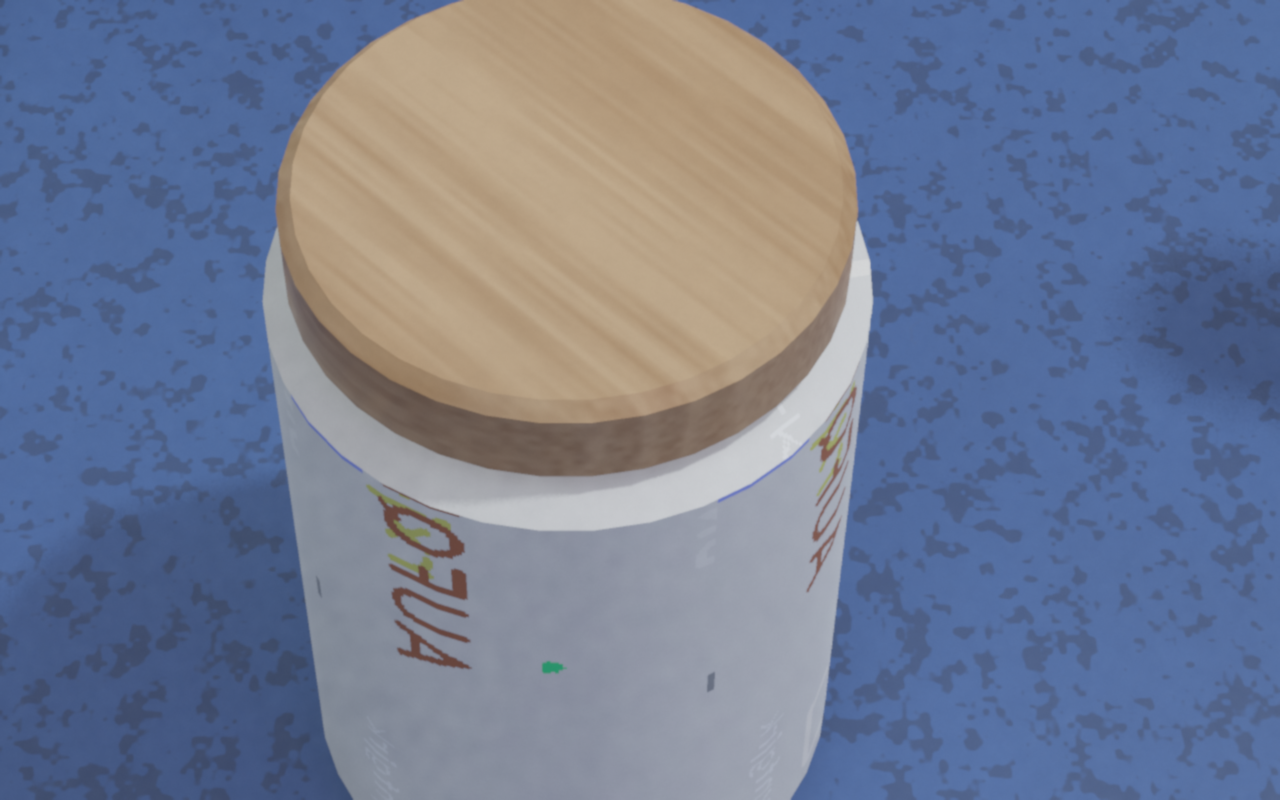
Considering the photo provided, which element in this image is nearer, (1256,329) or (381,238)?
(381,238)

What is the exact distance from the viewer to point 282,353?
37.7cm

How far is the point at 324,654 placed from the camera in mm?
426

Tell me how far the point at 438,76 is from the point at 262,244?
154 mm

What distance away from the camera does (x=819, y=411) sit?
1.222ft

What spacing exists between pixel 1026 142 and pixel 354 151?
205 mm

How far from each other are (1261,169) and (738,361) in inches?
8.62

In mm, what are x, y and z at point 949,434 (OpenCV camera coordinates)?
(54, 6, 504)

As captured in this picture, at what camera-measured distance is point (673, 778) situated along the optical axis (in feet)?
1.367

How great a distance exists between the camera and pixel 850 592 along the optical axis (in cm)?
48.4

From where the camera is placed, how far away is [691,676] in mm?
396

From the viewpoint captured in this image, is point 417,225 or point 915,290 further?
point 915,290

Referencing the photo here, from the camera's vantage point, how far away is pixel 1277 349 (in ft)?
1.695

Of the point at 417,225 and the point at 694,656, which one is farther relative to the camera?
the point at 694,656

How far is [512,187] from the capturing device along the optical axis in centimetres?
37.0

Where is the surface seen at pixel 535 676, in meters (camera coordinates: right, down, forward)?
(-0.014, 0.037, 0.390)

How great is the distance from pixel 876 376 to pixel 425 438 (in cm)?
16.8
